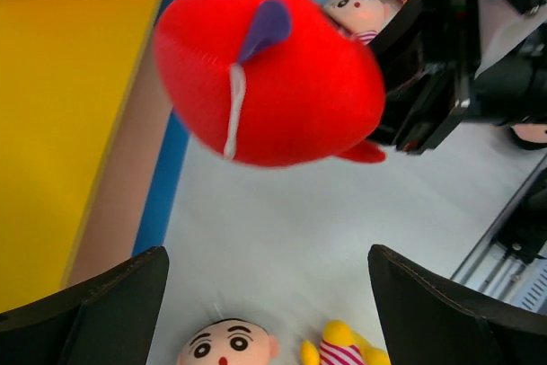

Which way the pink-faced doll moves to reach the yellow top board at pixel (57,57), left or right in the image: left.
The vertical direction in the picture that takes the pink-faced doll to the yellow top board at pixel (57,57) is up.
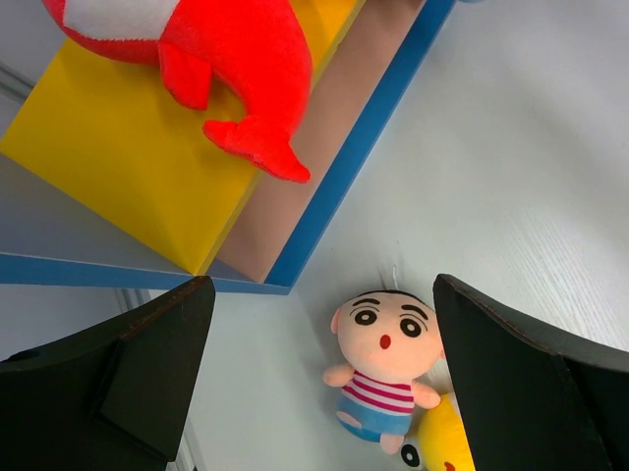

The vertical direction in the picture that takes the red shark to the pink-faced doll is down.
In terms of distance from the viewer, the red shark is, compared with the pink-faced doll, closer.
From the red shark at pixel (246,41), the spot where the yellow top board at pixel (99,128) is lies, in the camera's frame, 12.2 cm to the left, 3.0 cm down and 6.6 cm forward.
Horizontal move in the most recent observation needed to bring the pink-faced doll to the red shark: left.
